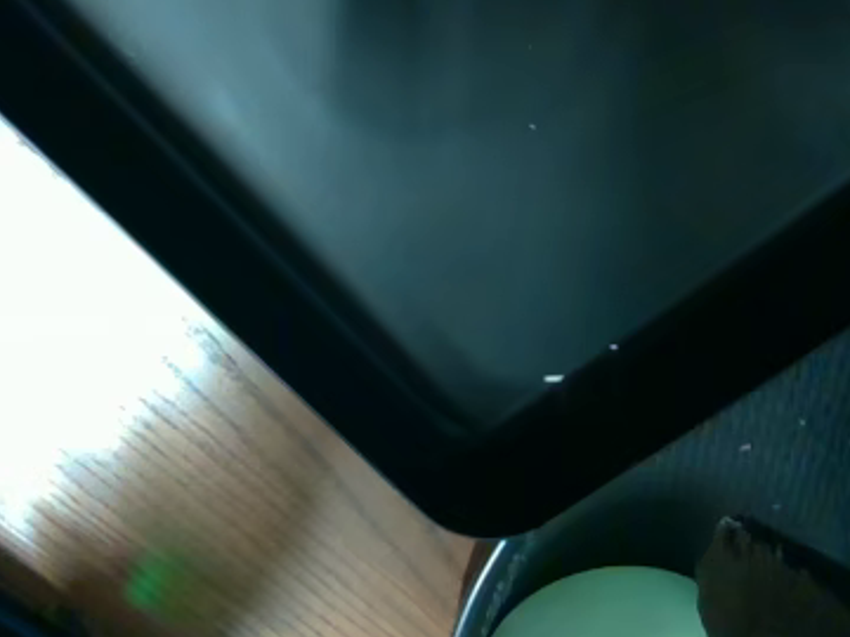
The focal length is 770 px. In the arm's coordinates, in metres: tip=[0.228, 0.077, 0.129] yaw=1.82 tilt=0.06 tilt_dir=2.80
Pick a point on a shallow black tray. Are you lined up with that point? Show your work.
Shallow black tray: at (489, 468)
Going straight down, the gripper lands at: (323, 214)
Gap right in the image ~ 0.053 m
Gap up in the image ~ -0.081 m
Image right, in the arm's axes = (cos(yaw), sin(yaw)) = (cos(1.82), sin(1.82)) = (-0.247, 0.969)
Image up, in the arm's axes = (-sin(yaw), cos(yaw)) = (-0.969, -0.247)
Move = gap right * image right + gap up * image up = 0.053 * (-0.247, 0.969) + (-0.081) * (-0.969, -0.247) = (0.065, 0.071) m
Goal = tip + move = (0.228, 0.077) + (0.065, 0.071) = (0.293, 0.148) m
Distance to move = sqrt(0.065**2 + 0.071**2) = 0.096 m
Lined up (within 0.02 m)? 0.096 >= 0.02, so no
